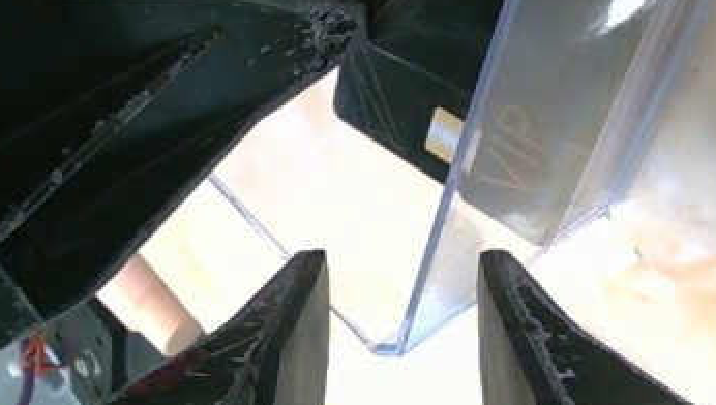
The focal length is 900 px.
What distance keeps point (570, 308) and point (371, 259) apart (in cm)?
7.1

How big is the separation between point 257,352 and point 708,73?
101 mm

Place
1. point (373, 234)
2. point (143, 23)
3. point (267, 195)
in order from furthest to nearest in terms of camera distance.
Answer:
point (267, 195) > point (373, 234) > point (143, 23)

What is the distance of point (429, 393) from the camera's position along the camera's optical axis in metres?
0.260

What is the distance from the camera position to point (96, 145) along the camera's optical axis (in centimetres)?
14.1

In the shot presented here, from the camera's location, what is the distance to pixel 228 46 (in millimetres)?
149

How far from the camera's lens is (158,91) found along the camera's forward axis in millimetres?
145

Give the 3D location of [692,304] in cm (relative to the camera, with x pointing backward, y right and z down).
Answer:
(-17.8, 6.8, 2.1)

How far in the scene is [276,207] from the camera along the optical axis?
11.31 inches

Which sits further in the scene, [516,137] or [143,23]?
[516,137]

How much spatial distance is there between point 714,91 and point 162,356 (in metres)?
0.303

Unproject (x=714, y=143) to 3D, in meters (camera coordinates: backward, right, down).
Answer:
(-0.160, 0.066, -0.011)

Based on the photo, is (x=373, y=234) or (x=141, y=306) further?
(x=141, y=306)

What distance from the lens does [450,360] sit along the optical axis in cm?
24.7

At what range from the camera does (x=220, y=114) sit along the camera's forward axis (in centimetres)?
15.9

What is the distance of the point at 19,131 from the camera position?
0.439 feet

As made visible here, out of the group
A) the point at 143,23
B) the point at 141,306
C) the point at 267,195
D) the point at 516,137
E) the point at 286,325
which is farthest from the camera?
the point at 141,306

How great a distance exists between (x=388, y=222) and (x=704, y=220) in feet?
0.318

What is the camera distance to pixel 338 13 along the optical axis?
6.42 inches

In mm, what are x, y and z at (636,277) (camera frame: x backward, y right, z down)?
(-186, 59, 16)

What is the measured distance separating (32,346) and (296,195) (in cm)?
28.8

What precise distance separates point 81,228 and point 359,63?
6.8 centimetres
